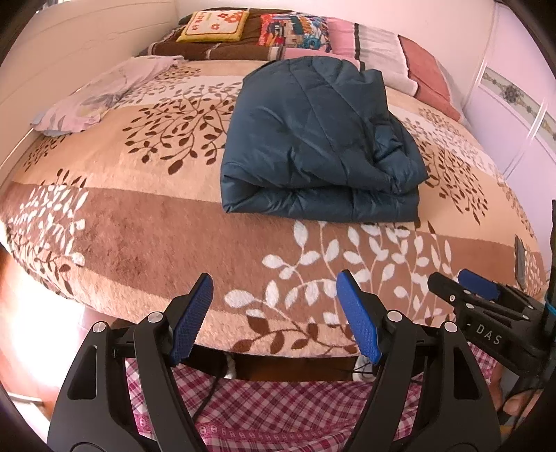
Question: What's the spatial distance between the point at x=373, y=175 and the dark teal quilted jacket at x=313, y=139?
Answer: Estimated: 7.8 centimeters.

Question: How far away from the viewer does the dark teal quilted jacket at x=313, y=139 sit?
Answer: 22.0 centimeters.

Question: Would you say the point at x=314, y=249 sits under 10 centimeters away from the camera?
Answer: no

